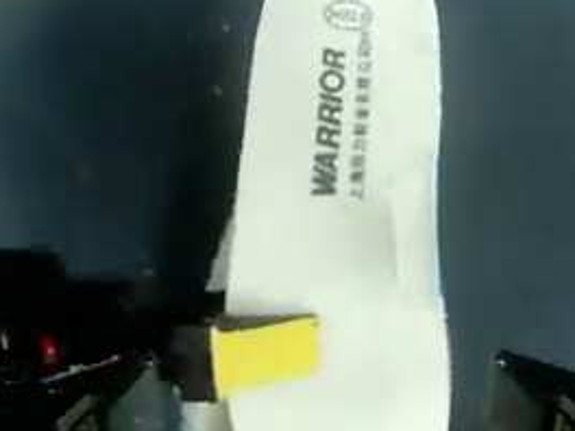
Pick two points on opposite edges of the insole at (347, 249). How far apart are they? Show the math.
Actual span ≈ 7.1 cm
Opposite edges: (232, 252), (437, 248)
Span in pixels = √((437 − 232)² + (252 − 248)²) = 205 px
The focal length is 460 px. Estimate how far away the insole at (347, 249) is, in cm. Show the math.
Depth = focal length × actual span / span in pixels = 460 × 7.1 / 205 = 15.9 cm
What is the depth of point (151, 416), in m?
0.092
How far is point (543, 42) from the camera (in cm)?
25.5
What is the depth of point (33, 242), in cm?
34.8
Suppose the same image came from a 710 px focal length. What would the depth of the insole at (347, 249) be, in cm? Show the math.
Depth = focal length × actual span / span in pixels = 710 × 7.1 / 205 = 24.6 cm
